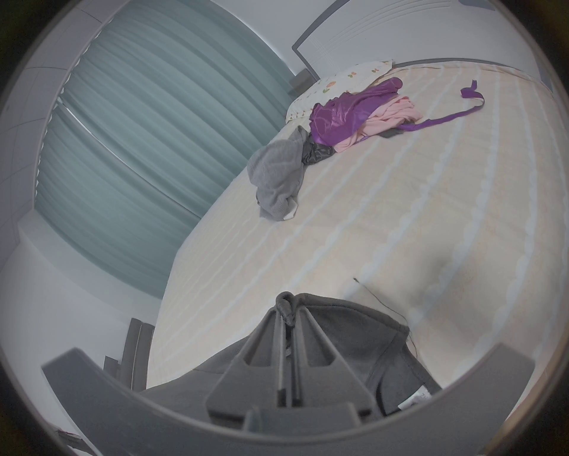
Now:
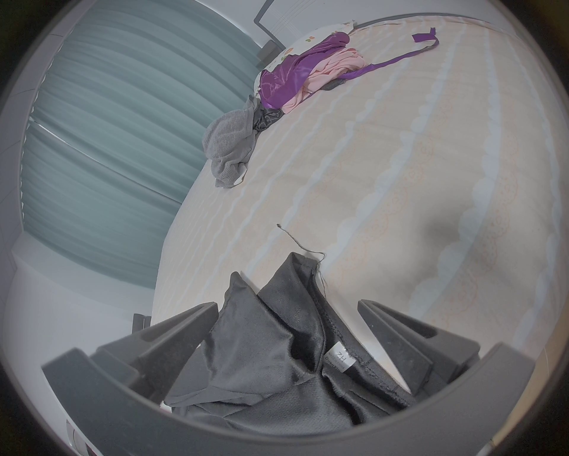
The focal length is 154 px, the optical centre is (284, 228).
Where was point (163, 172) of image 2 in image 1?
[186, 184]
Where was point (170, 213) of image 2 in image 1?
[186, 223]
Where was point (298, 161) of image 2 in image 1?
[371, 214]
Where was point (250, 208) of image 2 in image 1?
[312, 252]
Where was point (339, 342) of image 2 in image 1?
[422, 386]
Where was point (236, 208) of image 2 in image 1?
[290, 246]
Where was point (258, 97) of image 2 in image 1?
[307, 130]
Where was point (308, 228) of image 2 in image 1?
[393, 288]
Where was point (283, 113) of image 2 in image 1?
[334, 151]
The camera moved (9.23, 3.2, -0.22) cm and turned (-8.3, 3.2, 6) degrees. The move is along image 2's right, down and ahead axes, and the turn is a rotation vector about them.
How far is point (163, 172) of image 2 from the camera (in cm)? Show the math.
In image 1: (186, 184)
Lens distortion: too large to triangulate
Depth ~ 117.1 cm
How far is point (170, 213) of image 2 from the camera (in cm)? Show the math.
In image 1: (186, 223)
Lens distortion: too large to triangulate
Depth ~ 141.5 cm
